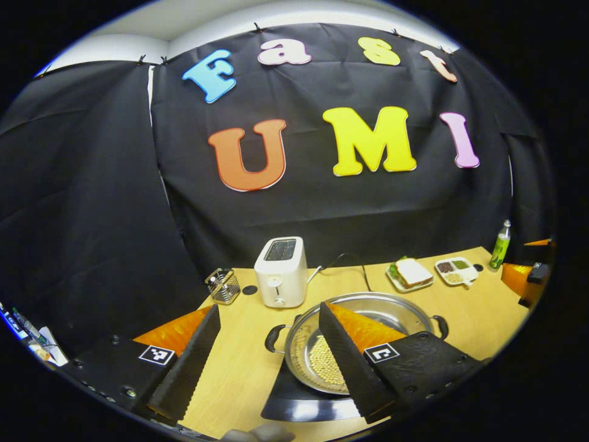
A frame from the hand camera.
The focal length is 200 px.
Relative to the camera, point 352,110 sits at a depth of 624 millimetres.
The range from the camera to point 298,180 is 711 millimetres.
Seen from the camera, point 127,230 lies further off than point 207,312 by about 408 millimetres.
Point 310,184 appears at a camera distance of 710 millimetres.
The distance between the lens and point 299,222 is 746 millimetres.
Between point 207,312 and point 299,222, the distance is 637 millimetres.
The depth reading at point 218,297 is 517 millimetres.
